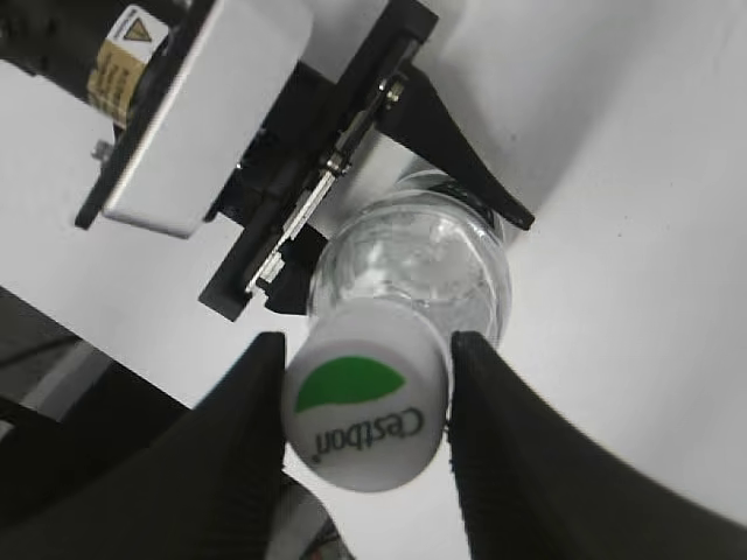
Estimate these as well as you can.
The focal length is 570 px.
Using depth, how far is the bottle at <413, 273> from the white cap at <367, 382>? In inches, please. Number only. 1.9
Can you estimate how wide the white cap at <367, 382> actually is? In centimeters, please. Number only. 2.9
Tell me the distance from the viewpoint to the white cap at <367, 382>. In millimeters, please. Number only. 97
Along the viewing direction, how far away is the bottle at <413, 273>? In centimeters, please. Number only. 14.0
